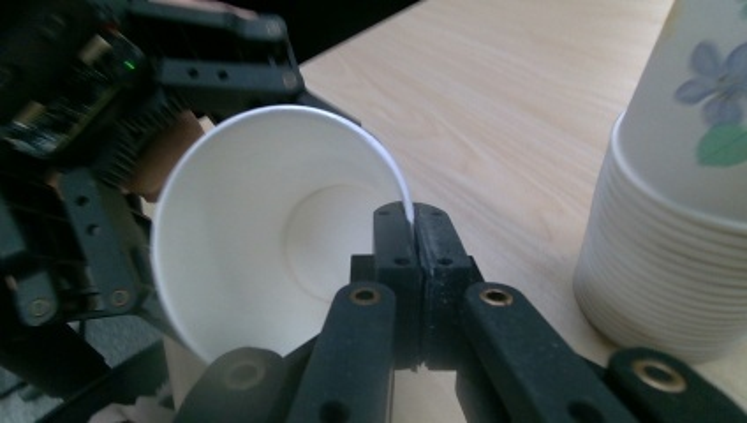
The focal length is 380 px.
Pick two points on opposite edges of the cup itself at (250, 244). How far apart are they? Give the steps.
True size ≈ 6.7 cm
Opposite edges: (178, 331), (352, 123)
Size in pixels = √((352 - 178)² + (331 - 123)²) = 271 px
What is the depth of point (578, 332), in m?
0.194
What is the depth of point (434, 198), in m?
0.278
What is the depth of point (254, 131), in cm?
10.9
